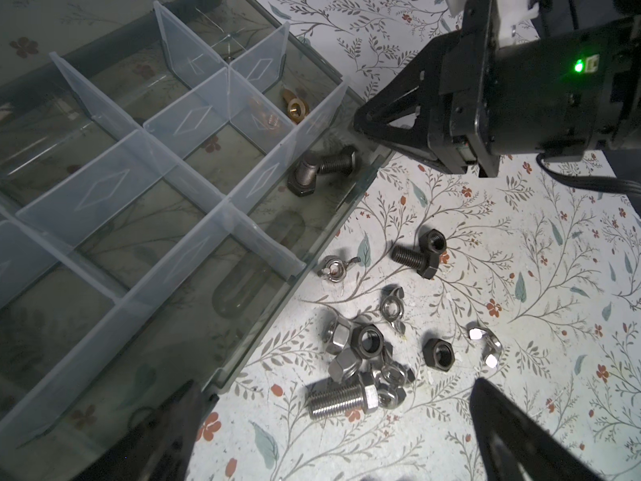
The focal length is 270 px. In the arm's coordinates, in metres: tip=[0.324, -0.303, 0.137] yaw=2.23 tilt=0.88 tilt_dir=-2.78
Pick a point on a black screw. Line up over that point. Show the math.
Black screw: pixel (412, 258)
Where the gripper would land: (282, 369)
Offset right in the image ≈ 0.112 m
Offset up in the image ≈ 0.087 m
Image right, in the arm's axes = (cos(yaw), sin(yaw)) = (cos(2.23), sin(2.23)) = (-0.612, 0.790)
Image up, in the arm's axes = (-sin(yaw), cos(yaw)) = (-0.790, -0.612)
Move = offset right × image right + offset up × image up = 0.112 × (-0.612, 0.790) + 0.087 × (-0.790, -0.612) = (-0.137, 0.035) m
New position = tip + move = (0.324, -0.303) + (-0.137, 0.035) = (0.187, -0.268) m
Distance to move = √((-0.137)² + 0.035²) = 0.141 m
Lined up before moving (within 0.02 m)? 0.141 ≥ 0.02, so no
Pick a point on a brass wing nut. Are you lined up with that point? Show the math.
Brass wing nut: pixel (295, 109)
Where the gripper would land: (282, 369)
Offset right in the image ≈ -0.005 m (measured in the arm's xy plane; from this camera angle, the point appears right of the landing spot)
Offset up in the image ≈ 0.214 m
Image right, in the arm's axes = (cos(yaw), sin(yaw)) = (cos(2.23), sin(2.23)) = (-0.612, 0.790)
Image up, in the arm's axes = (-sin(yaw), cos(yaw)) = (-0.790, -0.612)
Move = offset right × image right + offset up × image up = -0.005 × (-0.612, 0.790) + 0.214 × (-0.790, -0.612) = (-0.166, -0.135) m
New position = tip + move = (0.324, -0.303) + (-0.166, -0.135) = (0.158, -0.438) m
Distance to move = √((-0.166)² + (-0.135)²) = 0.214 m
Lined up (within 0.02 m)? 0.214 ≥ 0.02, so no
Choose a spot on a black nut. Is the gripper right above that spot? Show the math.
Black nut: pixel (432, 240)
Where the gripper would land: (282, 369)
Offset right in the image ≈ 0.141 m
Offset up in the image ≈ 0.108 m
Image right, in the arm's axes = (cos(yaw), sin(yaw)) = (cos(2.23), sin(2.23)) = (-0.612, 0.790)
Image up, in the arm's axes = (-sin(yaw), cos(yaw)) = (-0.790, -0.612)
Move = offset right × image right + offset up × image up = 0.141 × (-0.612, 0.790) + 0.108 × (-0.790, -0.612) = (-0.172, 0.045) m
New position = tip + move = (0.324, -0.303) + (-0.172, 0.045) = (0.152, -0.258) m
Distance to move = √((-0.172)² + 0.045²) = 0.178 m
Lined up (within 0.02 m)? 0.178 ≥ 0.02, so no
